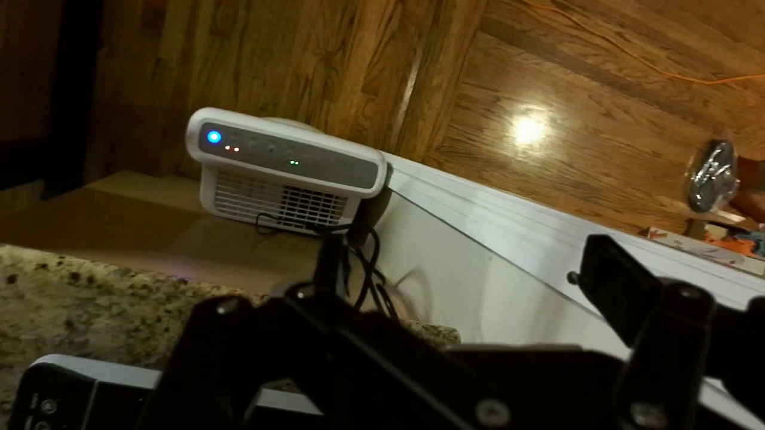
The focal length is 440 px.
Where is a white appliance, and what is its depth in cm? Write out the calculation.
Pixel: (288, 172)
Edges: (190, 155), (377, 193)
Span in the image = √((377 − 190)² + (193 − 155)²) = 191 px
True span ≈ 40.2 cm
Depth = focal length × true span / span in the image = 440 × 40.2 / 191 = 92.6 cm
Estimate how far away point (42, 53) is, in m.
1.237
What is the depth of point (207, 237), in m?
0.868
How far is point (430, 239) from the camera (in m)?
0.767
